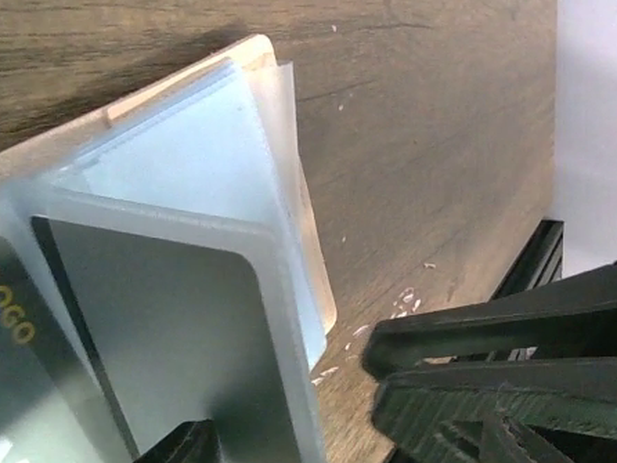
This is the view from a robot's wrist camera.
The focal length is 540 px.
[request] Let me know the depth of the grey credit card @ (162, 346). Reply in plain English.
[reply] I'd say 0.089 m.
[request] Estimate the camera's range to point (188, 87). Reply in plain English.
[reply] Looks like 0.129 m.
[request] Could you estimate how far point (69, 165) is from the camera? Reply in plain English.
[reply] Estimated at 0.106 m.
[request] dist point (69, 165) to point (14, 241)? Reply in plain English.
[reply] About 0.017 m.
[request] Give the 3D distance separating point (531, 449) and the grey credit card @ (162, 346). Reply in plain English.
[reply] Close to 0.059 m.
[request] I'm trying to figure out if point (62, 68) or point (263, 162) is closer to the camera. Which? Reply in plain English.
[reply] Point (62, 68).
